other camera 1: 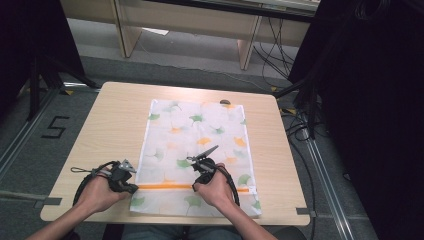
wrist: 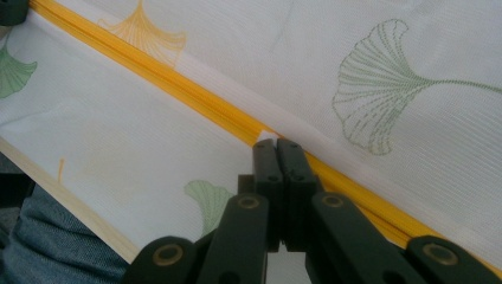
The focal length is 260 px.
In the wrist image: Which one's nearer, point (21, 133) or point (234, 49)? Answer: point (234, 49)
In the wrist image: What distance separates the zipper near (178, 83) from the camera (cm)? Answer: 13.9 centimetres
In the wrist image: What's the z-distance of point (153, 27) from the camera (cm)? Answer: 14.1 centimetres
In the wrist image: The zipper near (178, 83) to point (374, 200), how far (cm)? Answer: 11.0 centimetres
